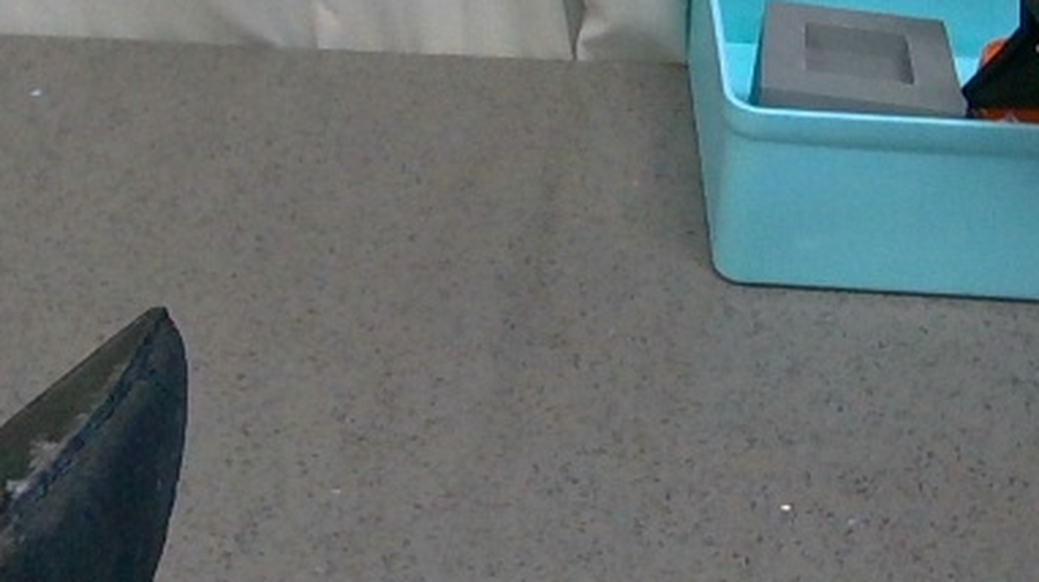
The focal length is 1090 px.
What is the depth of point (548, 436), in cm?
42.9
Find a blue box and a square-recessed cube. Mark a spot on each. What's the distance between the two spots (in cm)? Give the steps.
Blue box: at (825, 199), depth ≈ 46.8 cm
Square-recessed cube: at (830, 58), depth ≈ 52.2 cm
Difference in the image plane ≈ 6.7 cm
Depth difference = 52.2 - 46.8 = 5.4 cm
Total distance = √(difference in the image plane² + depth difference²) = √(6.7² + 5.4²) = 8.6 cm
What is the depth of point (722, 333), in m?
0.480
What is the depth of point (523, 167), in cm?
58.1
